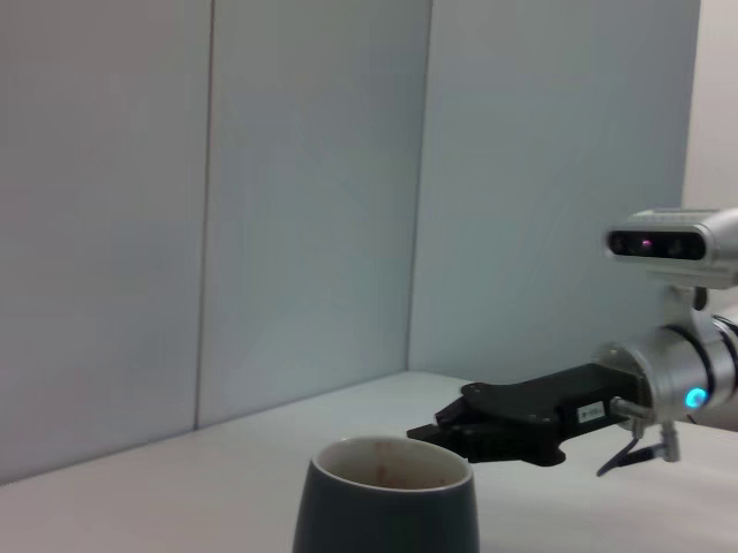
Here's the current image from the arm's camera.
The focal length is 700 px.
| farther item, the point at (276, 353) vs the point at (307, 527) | The point at (276, 353) |
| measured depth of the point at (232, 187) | 67.8 centimetres |
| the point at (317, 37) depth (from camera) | 76.5 centimetres |
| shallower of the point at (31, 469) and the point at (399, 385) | The point at (31, 469) |
